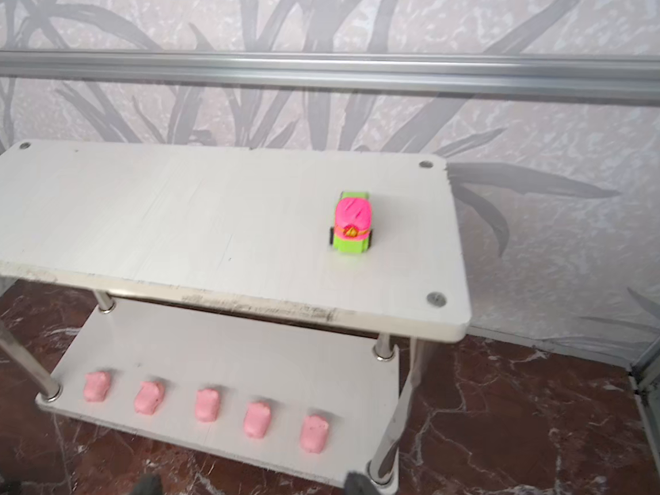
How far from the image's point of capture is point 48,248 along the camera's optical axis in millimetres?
295

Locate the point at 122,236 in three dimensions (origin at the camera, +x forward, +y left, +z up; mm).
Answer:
(309, 180, 9)

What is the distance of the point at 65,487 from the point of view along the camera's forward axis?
46.1cm

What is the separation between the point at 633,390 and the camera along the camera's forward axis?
26.17 inches

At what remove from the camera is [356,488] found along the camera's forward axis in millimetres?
86

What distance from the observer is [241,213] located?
0.337 m

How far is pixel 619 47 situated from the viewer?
47.1cm

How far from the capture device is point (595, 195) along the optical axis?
1.867 ft

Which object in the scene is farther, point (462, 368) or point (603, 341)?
point (603, 341)

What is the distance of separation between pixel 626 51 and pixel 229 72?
0.426 metres

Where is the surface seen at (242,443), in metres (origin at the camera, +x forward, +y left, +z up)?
(0.469, 0.112, -0.232)

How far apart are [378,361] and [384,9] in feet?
1.358

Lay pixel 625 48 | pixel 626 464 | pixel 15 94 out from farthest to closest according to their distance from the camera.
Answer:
pixel 15 94 → pixel 626 464 → pixel 625 48

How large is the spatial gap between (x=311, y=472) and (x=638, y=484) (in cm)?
40.2

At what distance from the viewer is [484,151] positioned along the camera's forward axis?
557 millimetres

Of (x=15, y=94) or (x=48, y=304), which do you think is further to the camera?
(x=48, y=304)

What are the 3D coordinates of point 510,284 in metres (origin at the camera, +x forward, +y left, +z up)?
(0.673, -0.267, -0.055)

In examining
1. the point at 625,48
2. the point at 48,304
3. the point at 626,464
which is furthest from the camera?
the point at 48,304

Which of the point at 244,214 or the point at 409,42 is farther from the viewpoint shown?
the point at 409,42

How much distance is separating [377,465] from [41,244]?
0.403 m

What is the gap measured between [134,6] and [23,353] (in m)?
0.468

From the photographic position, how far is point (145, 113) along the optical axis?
61.0 centimetres

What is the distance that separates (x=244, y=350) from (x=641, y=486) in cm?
51.3
